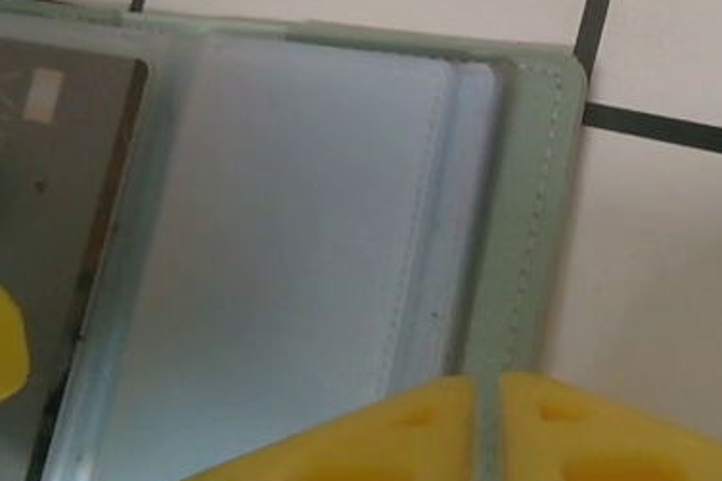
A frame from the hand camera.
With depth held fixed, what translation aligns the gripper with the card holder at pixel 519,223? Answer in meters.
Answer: Right by 0.006 m and up by 0.005 m.
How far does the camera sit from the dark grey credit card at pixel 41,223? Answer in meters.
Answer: 0.150 m.
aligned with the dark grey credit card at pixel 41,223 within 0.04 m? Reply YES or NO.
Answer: NO.
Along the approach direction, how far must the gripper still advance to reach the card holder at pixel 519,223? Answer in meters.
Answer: 0.035 m.
